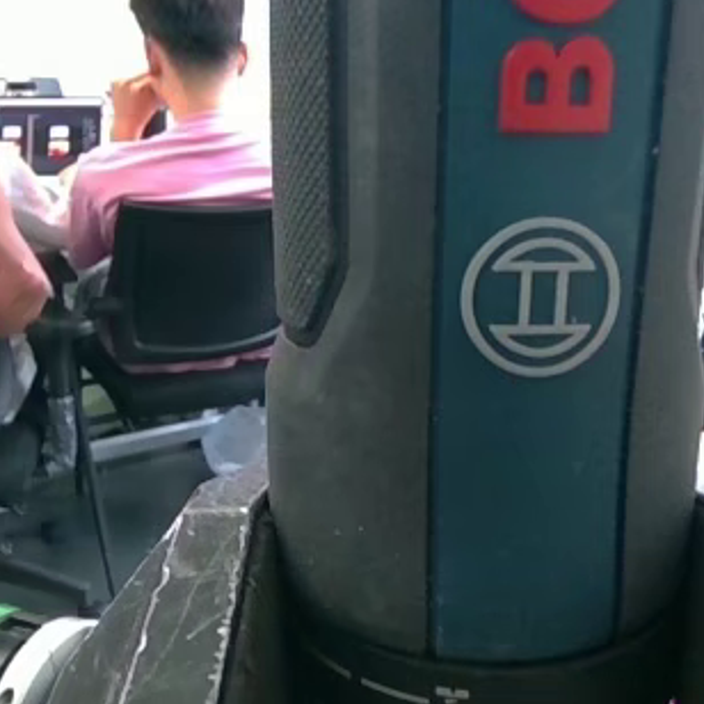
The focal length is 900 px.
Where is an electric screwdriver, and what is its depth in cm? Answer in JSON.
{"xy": [501, 28], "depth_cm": 6.0}
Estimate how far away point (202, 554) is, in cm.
7.2
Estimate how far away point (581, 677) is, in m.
0.075
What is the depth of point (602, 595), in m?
0.074
